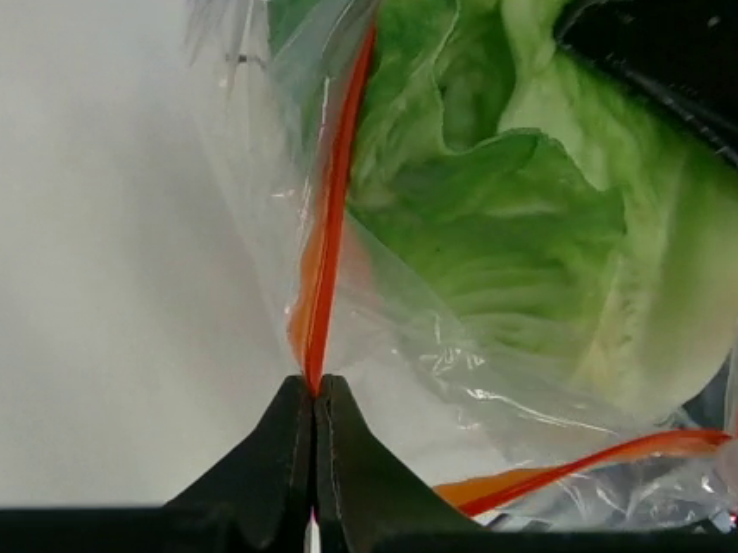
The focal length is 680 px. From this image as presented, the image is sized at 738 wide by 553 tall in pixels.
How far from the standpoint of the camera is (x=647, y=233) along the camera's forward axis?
15.5 cm

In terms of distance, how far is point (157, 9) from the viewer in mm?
380

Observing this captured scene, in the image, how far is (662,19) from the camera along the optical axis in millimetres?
138

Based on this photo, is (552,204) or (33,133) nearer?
(552,204)

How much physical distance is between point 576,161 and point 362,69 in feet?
0.17

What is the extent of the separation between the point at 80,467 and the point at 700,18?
274mm

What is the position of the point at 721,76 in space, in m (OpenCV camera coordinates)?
(0.070, -0.040, 0.142)

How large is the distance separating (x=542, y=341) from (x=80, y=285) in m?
0.23

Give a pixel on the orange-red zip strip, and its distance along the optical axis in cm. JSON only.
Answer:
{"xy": [333, 186], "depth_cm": 15.7}

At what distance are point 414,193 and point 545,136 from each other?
31 millimetres

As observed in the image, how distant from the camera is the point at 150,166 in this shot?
34.6 centimetres

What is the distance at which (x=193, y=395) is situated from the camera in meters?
0.32

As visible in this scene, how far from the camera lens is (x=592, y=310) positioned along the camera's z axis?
6.15 inches

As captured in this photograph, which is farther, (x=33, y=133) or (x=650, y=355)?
(x=33, y=133)

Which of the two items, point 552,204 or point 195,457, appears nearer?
point 552,204

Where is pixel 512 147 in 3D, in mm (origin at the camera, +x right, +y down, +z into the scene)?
(30, -27, 145)

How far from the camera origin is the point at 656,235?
0.513 ft

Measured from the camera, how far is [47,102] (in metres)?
0.33
